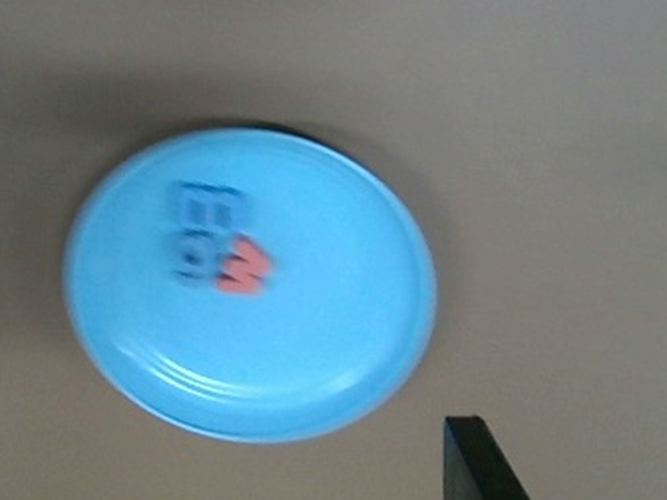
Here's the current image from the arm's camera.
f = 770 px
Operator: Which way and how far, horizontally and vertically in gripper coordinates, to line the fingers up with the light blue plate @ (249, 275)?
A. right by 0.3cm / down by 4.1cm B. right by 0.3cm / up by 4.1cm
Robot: A
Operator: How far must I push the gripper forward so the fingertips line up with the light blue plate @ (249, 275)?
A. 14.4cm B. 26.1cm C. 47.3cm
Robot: B
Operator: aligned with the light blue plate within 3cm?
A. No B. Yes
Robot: A
